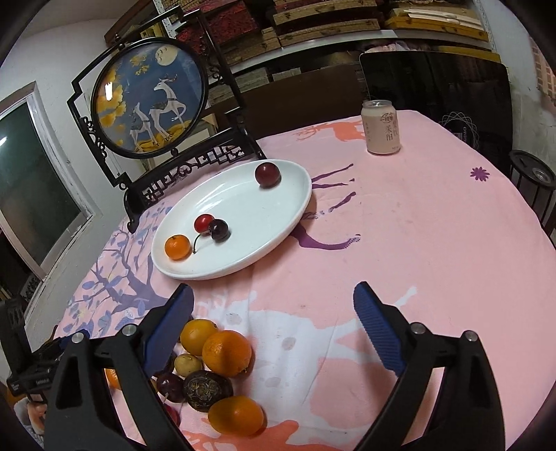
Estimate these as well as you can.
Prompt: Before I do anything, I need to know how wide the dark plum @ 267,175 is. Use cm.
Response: approximately 4.1cm

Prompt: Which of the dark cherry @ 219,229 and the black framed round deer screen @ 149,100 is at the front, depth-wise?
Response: the dark cherry

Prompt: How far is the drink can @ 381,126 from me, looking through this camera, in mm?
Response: approximately 293mm

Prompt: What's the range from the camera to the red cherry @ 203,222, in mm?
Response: approximately 296mm

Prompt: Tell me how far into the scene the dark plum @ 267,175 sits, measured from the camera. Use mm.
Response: approximately 336mm

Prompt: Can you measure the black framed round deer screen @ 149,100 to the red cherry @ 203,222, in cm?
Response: approximately 35.6cm

